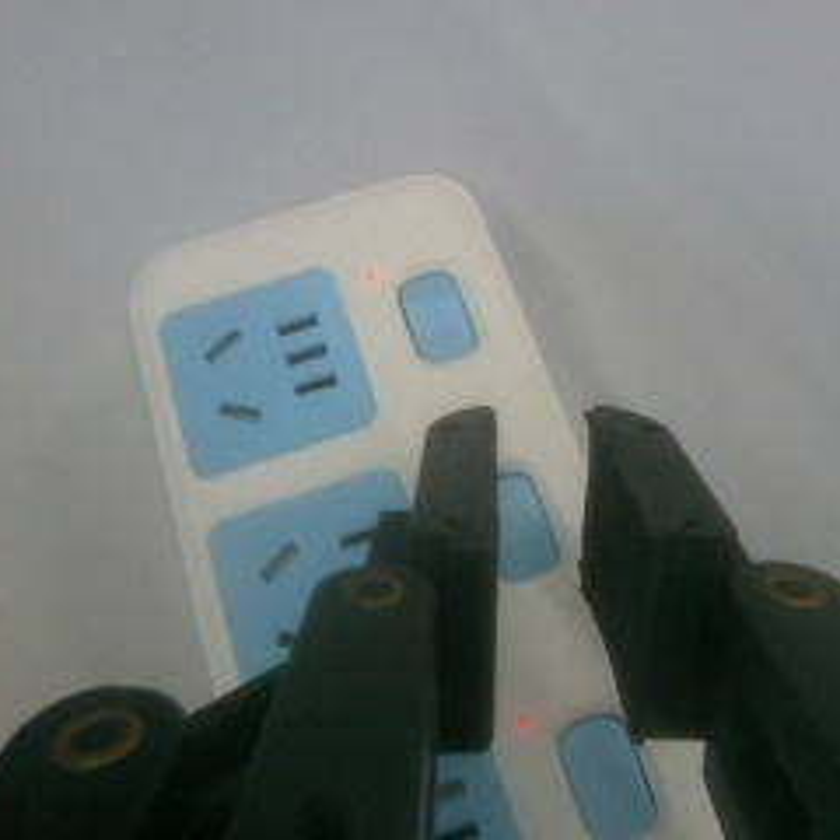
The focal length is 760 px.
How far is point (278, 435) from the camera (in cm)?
13.6
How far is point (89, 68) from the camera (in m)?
0.199
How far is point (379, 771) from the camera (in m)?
0.051
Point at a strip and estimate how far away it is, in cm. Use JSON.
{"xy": [313, 404], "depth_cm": 13.8}
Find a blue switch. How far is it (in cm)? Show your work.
Pixel: (439, 316)
Edges: (406, 327), (463, 308)
Span in pixels = √((463 − 406)² + (327 − 308)²) = 60 px
True span ≈ 1.1 cm
Distance from the camera = focal length × true span / span in pixels = 760 × 1.1 / 60 = 13.9 cm
